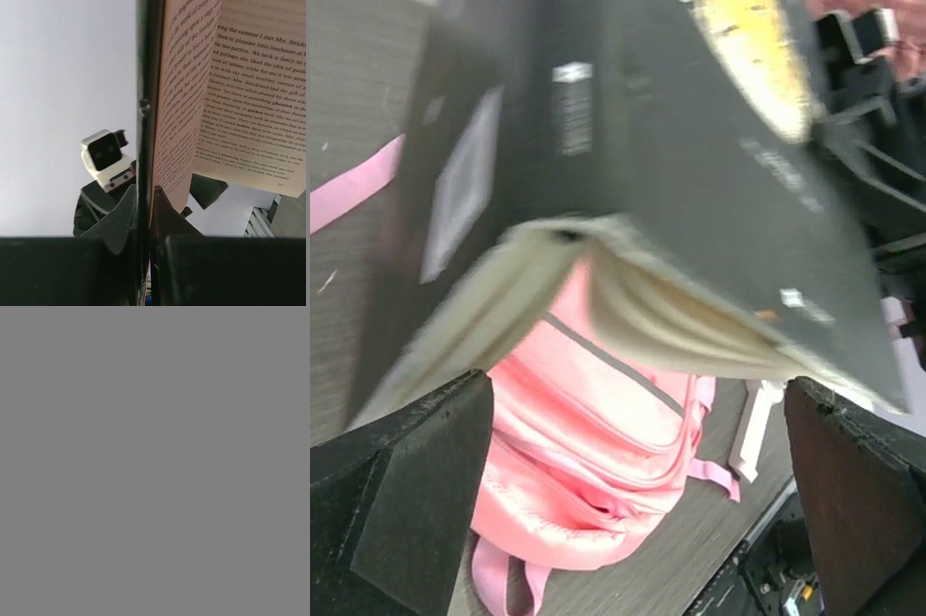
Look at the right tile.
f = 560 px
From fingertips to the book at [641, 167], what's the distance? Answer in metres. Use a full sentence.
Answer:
The book at [641, 167] sits 0.065 m from the gripper's fingertips.
